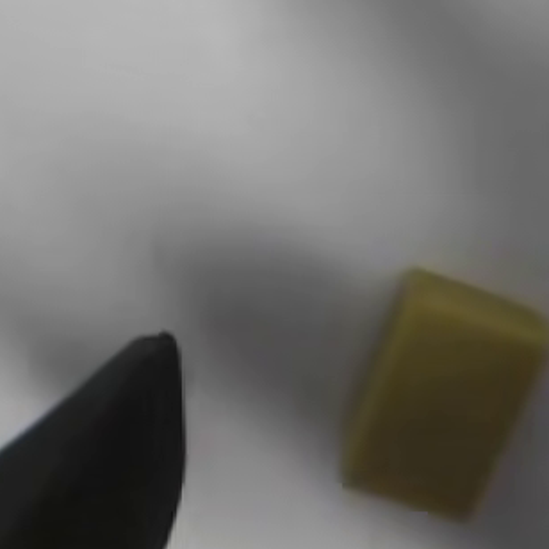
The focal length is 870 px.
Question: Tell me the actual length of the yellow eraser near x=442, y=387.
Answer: close to 3.4 centimeters

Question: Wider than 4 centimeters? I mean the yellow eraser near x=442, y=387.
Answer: no

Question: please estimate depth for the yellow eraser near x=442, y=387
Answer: Roughly 12.6 centimeters from the viewpoint.

